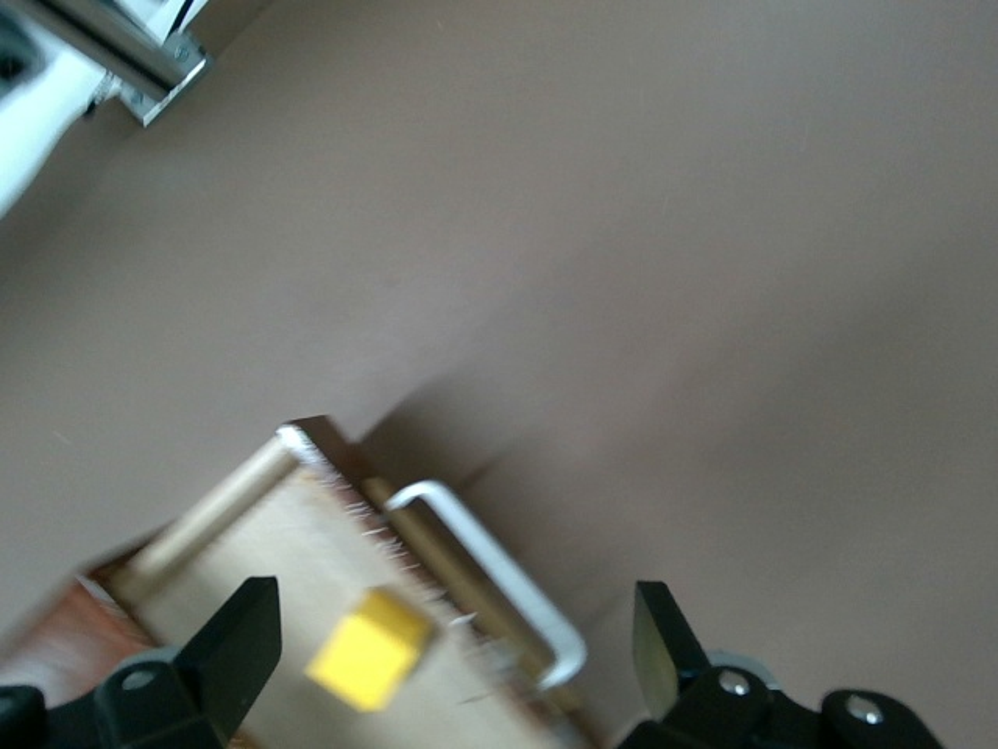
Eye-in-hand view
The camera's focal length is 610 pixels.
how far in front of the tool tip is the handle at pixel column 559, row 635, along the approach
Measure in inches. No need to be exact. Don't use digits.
nine inches
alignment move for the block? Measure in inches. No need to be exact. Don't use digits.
left by three inches, down by five inches
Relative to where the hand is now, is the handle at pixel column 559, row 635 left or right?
right
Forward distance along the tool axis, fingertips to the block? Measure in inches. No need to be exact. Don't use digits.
nine inches
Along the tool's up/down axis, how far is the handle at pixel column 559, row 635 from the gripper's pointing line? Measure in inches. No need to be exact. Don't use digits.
down by five inches
